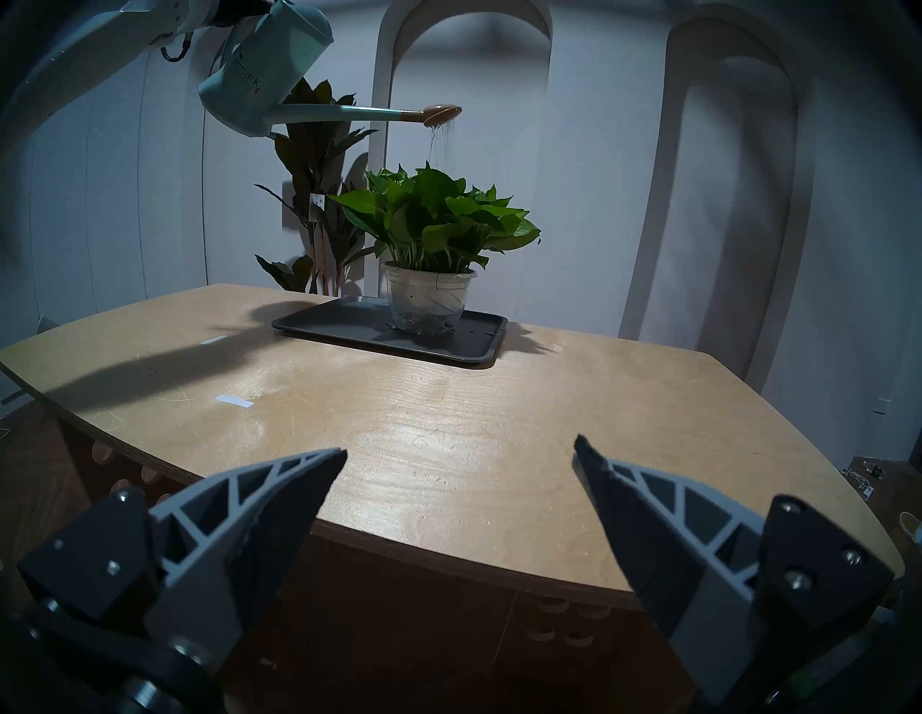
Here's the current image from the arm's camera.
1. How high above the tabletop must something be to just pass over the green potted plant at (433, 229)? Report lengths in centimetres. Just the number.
24.7
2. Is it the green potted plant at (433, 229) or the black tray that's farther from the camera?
black tray
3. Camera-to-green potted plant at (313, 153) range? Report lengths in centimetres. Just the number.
149.3
